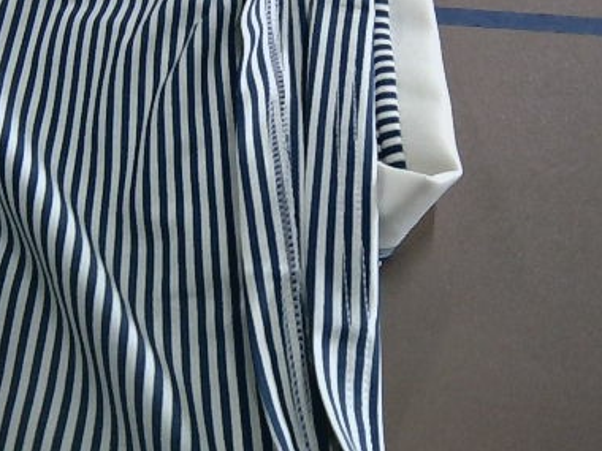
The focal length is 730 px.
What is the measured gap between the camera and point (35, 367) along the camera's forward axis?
0.25 meters

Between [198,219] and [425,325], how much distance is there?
91 millimetres

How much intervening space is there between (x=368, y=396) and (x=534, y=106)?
0.14m

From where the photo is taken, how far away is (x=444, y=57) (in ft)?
1.04

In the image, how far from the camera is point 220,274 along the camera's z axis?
264mm

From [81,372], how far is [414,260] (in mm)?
126

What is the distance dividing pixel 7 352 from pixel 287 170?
120 millimetres

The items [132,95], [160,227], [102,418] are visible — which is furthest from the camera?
[132,95]

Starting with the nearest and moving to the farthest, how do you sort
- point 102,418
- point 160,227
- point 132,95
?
point 102,418 → point 160,227 → point 132,95

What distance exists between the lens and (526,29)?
1.064 ft

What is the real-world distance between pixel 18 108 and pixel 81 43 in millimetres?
40

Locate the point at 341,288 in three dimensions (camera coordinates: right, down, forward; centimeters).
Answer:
(1.4, 2.2, 25.3)

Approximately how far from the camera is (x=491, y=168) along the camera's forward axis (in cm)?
29.2

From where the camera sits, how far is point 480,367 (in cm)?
25.4

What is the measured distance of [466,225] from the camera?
0.28 metres

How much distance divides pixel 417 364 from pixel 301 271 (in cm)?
5.1

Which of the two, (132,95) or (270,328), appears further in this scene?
(132,95)

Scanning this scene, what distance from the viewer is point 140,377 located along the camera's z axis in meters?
0.24

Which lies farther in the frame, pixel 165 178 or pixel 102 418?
pixel 165 178

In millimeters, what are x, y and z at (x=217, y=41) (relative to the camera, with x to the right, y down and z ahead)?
(-35, -78, 309)

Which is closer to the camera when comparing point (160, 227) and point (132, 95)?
point (160, 227)

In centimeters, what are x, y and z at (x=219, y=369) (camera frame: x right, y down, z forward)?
(-2.8, 4.9, 25.0)

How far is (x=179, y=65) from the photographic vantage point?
30.5cm
